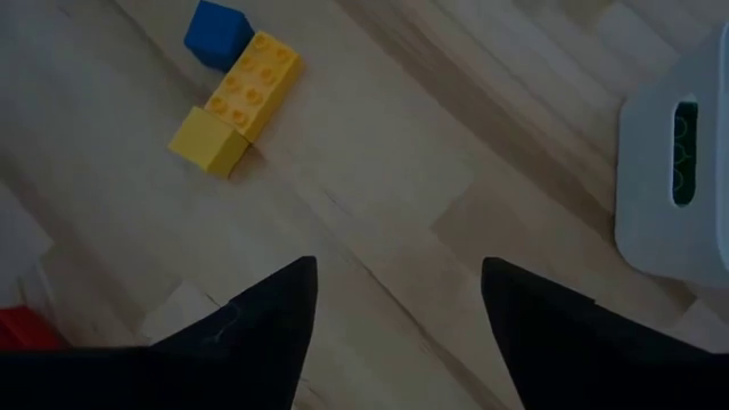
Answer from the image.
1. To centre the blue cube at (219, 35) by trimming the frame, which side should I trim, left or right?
right
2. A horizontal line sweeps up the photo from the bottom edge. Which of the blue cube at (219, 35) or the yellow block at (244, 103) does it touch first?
the yellow block
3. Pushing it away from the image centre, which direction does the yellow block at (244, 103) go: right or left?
left
